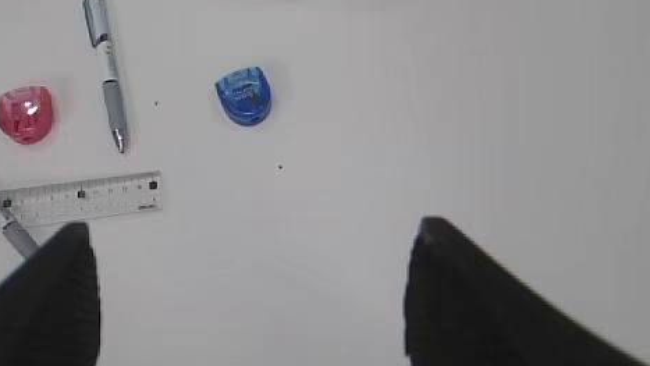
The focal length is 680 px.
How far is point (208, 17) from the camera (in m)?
0.533
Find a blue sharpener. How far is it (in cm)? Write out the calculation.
Pixel: (241, 95)
Opposite edges: (233, 71), (259, 123)
Apparent size = √((259 - 233)² + (123 - 71)²) = 58 px
True size ≈ 4.3 cm
Distance from the camera = focal length · true size / apparent size = 680 · 4.3 / 58 = 50.4 cm
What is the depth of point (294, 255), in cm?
46.1
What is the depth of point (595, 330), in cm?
43.4
